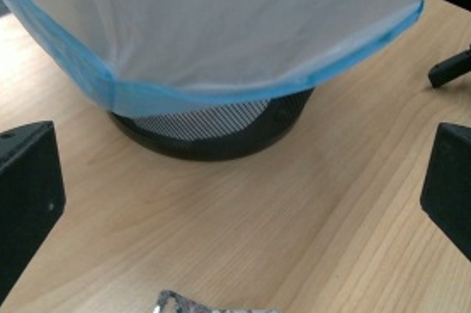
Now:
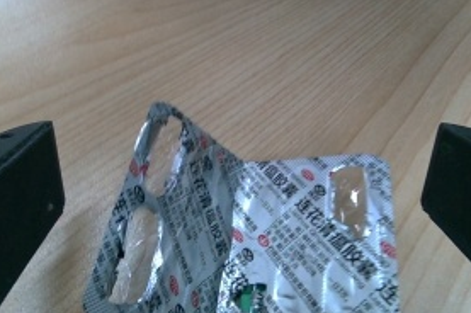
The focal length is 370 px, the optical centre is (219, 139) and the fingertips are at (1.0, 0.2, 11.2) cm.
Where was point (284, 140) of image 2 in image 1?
[237, 290]
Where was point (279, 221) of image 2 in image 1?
out of view
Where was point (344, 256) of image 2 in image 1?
out of view
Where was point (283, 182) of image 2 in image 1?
out of view
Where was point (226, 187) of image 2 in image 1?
out of view
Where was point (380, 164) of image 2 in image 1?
out of view
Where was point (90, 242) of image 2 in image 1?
out of view
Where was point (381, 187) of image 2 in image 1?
out of view
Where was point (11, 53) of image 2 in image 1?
[74, 242]
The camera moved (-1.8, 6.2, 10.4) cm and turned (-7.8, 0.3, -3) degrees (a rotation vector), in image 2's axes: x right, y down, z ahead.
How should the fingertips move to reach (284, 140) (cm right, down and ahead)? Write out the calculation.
Same point in image 1: (237, 290)
Lens distortion: small
Without the rotation = (237, 290) rotated by (7.8, -0.3, 3) degrees = (228, 235)
Parallax in y = 235 - 140 = 95 px
Pixels from centre = 235 - 139 = 96 px
Depth = (focal length * move down - pixels from centre * move ahead) / parallax = (370 * 6.2 - 96 * 10.4) / 95 = (2294 - 998.4) / 95 = 1295.6 / 95 = 13.6 cm
Right of the camera = (x - centre x) * depth / focal length = (284 - 219) * 13.6 / 370 = 2.4 cm
Down from the camera = (y - centre y) * depth / focal length = (140 - 139) * 13.6 / 370 = 0.0 cm
From the fingertips = (right, down, depth) - fingertips = (2.4, 0.0, 13.6) - (1.0, 0.2, 11.2) = (1.4, -0.2, 2.4) cm
Is that point where the fingertips would close? no
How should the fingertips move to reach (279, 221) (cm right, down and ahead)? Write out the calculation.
Same point in image 1: out of view, so can't triangulate
Depth: about 10.8 cm
Right of the camera = (x - centre x) * depth / focal length = (279 - 219) * 10.8 / 370 = 1.8 cm
Down from the camera = (y - centre y) * depth / focal length = (221 - 139) * 10.8 / 370 = 2.4 cm
From the fingertips = (right, down, depth) - fingertips = (1.8, 2.4, 10.8) - (1.0, 0.2, 11.2) = (0.8, 2.2, -0.4) cm
Is that point where the fingertips would close? no
